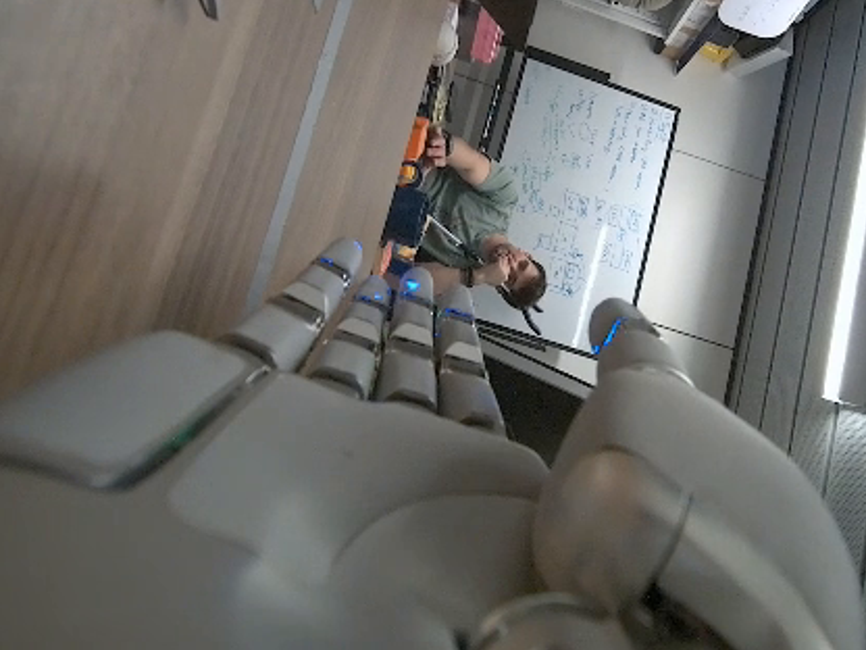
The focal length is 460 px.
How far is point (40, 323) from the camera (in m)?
0.125
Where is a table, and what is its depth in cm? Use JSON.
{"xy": [55, 138], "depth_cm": 11.6}
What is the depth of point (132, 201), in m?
0.147
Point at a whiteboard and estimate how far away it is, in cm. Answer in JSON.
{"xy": [588, 171], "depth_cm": 224.6}
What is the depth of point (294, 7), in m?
0.216
